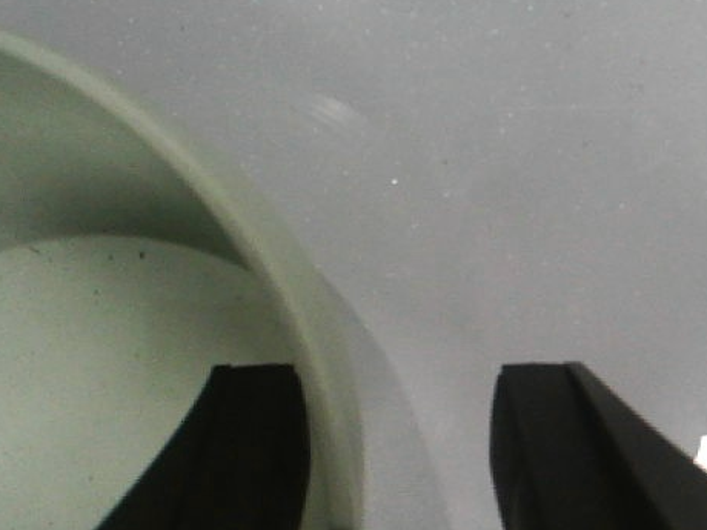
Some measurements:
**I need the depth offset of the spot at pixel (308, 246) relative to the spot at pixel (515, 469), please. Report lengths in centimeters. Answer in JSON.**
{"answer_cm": 5.8}

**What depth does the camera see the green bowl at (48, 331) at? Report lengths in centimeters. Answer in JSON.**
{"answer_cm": 16.1}

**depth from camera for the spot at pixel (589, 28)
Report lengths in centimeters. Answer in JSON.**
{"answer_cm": 13.4}

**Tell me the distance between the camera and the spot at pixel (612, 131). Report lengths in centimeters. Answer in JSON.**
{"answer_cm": 13.6}

